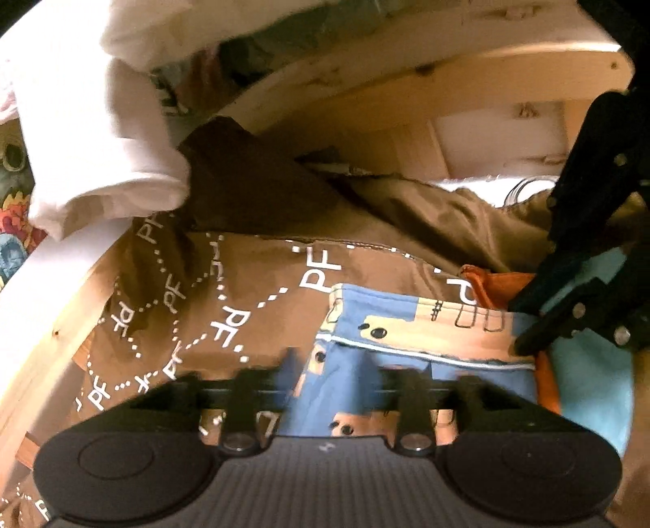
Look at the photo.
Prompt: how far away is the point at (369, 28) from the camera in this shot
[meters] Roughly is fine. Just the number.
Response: 0.22

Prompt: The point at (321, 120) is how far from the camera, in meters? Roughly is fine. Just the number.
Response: 0.33

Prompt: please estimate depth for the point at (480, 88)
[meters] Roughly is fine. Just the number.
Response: 0.22

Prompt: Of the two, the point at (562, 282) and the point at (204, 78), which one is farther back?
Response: point at (204, 78)

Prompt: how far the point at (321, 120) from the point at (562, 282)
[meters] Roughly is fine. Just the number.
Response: 0.31

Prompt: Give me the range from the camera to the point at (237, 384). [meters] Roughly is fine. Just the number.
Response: 0.09

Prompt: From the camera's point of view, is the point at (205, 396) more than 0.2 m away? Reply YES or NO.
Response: NO

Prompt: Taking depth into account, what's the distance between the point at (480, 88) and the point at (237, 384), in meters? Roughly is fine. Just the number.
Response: 0.30

